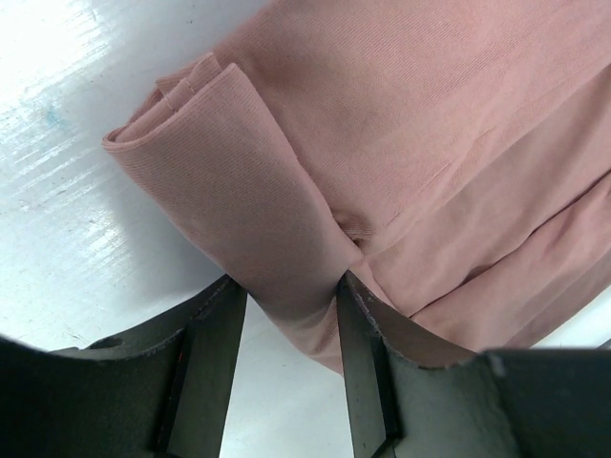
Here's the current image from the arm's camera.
Along the camera's viewing axis, the point at <134, 271> is 13.6 centimetres out.
Going straight from the point at <277, 211> to the point at <134, 271> covers 6.0 centimetres.
From the lens, the point at <277, 211> is about 11.9 centimetres away.
The distance from the camera to the point at <578, 88> is 15.5 centimetres.
The estimated depth of the point at <154, 240> from the camera is 13.3 centimetres.
The depth of the point at <20, 310> is 12.9 centimetres.
As far as I can tell, the point at <229, 272> is 13.0 centimetres from the camera.
